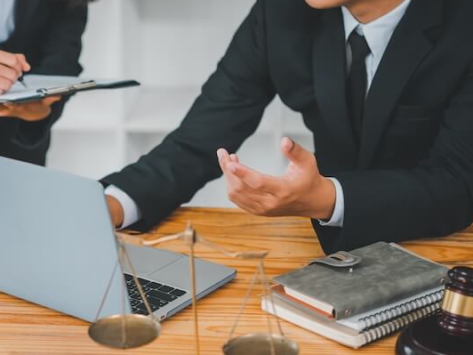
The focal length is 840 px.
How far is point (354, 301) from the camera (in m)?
1.078
